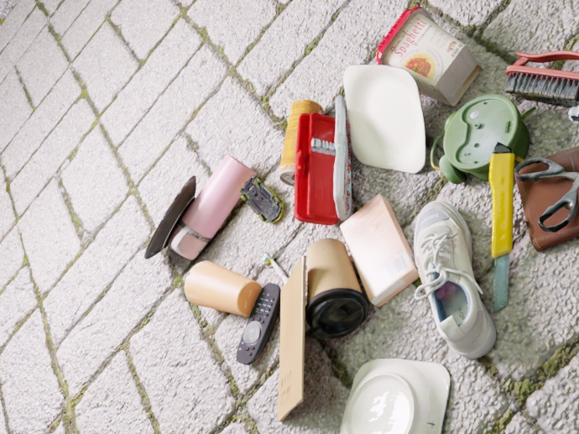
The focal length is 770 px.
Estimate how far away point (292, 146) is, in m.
1.289
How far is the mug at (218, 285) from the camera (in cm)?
127.3
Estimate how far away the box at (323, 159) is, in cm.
122.4
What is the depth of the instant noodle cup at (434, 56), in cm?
117.4
